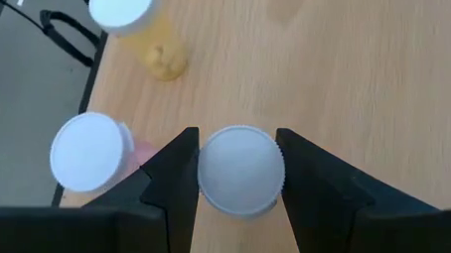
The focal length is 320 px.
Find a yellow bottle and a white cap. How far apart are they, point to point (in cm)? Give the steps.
Yellow bottle: at (127, 13), depth ≈ 11.9 cm
White cap: at (241, 164), depth ≈ 9.4 cm
Offset across the image ≈ 6.4 cm
Depth offset = 11.9 − 9.4 = 2.5 cm
Straight-line distance = √(offset across the image² + depth offset²) = √(6.4² + 2.5²) = 6.9 cm
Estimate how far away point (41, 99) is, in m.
1.170
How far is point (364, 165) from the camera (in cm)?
14.4
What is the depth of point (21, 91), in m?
1.195
